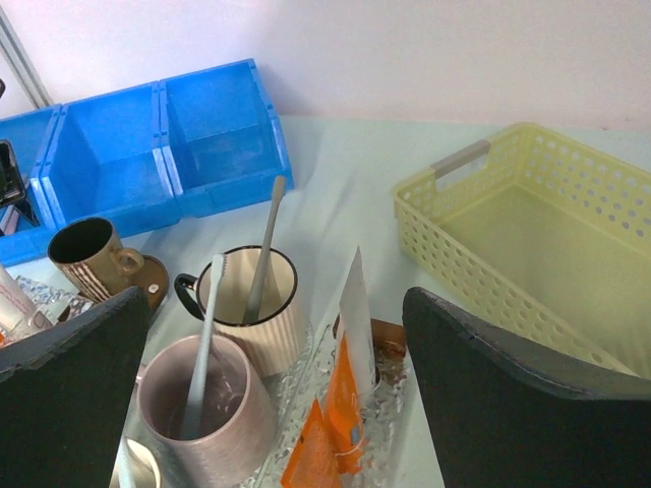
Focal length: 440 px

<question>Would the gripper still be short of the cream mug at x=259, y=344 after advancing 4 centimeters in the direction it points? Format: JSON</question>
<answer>{"result": true}</answer>
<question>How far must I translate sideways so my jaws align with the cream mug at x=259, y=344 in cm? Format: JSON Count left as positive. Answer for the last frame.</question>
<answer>{"left_cm": 1.2}</answer>
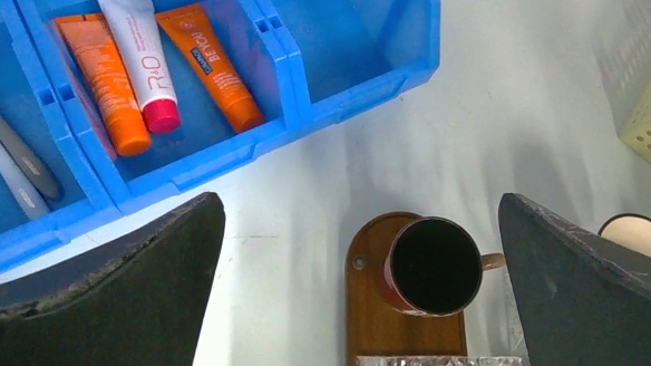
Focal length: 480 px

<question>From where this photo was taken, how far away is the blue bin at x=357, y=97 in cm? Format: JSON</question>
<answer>{"result_cm": 43.7}</answer>
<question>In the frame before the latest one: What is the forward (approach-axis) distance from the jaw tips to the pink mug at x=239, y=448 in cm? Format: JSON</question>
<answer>{"result_cm": 0.7}</answer>
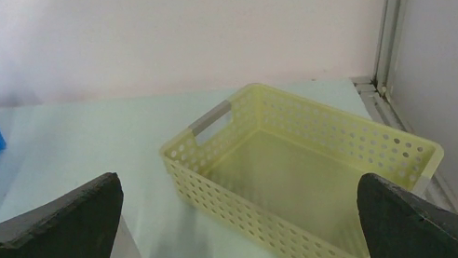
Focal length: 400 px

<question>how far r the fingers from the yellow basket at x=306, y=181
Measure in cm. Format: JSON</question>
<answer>{"result_cm": 41.2}</answer>
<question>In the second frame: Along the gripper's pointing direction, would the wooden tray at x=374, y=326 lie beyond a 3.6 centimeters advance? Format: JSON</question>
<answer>{"result": true}</answer>
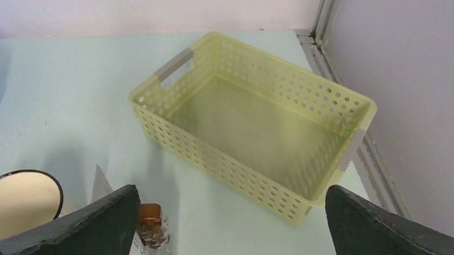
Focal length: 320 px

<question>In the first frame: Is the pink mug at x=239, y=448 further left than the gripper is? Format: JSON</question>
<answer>{"result": true}</answer>
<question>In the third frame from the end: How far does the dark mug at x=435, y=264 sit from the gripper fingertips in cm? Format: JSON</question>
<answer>{"result_cm": 22.7}</answer>
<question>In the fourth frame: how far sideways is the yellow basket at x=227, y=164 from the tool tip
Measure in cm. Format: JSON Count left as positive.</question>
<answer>{"left_cm": 0.6}</answer>
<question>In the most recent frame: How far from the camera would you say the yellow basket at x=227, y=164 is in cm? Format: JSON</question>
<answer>{"result_cm": 39.1}</answer>
